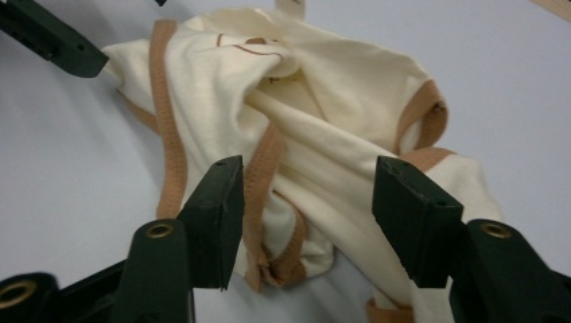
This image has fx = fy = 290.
What's the distance from my viewpoint to the garment seen at (322, 101)? [centimetres] Answer in JSON. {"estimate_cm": 16.6}
How much more distant than the surface at (403, 96) is the surface at (18, 121)? [centimetres] Answer in JSON. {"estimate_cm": 3.2}
What is the depth value of the surface at (260, 105)? [centimetres] Answer in JSON. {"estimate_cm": 14.5}
I want to know how far the surface at (111, 42) is from the camera. [centimetres] Answer in JSON. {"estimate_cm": 21.9}
Can you tell if the surface at (415, 154) is more than 6 centimeters away from the camera? Answer in JSON. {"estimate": true}
Depth estimate for the surface at (265, 203), please. [centimetres] Answer in JSON. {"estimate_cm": 12.0}
Estimate the distance from the camera to the surface at (294, 261). [centimetres] Answer in JSON. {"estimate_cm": 13.8}
